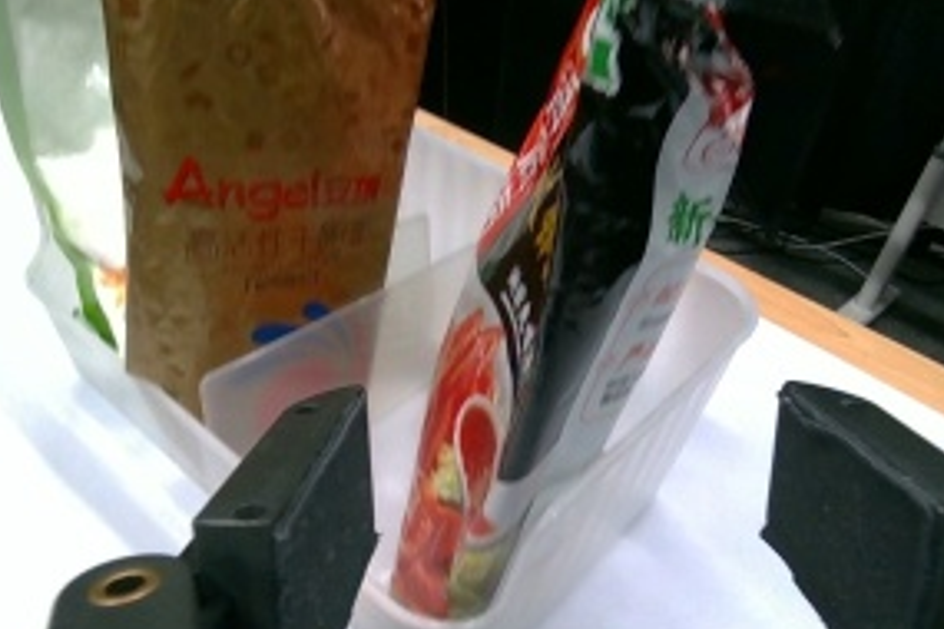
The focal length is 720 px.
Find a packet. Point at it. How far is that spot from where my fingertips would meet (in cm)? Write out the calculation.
Where the fingertips would meet: at (569, 425), depth ≈ 11.2 cm
Packet: at (266, 74), depth ≈ 18.8 cm
Forward = object depth − fingertip depth = 18.8 − 11.2 = 7.6 cm
Right of the fingertips ≈ -7.3 cm
Down from the fingertips ≈ -8.8 cm
Total distance = √(forward² + right² + down²) = √(7.6² + (-7.3)² + (-8.8)²) = 13.7 cm
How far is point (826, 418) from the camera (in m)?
0.090
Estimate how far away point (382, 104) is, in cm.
21.4
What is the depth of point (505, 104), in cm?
159.9
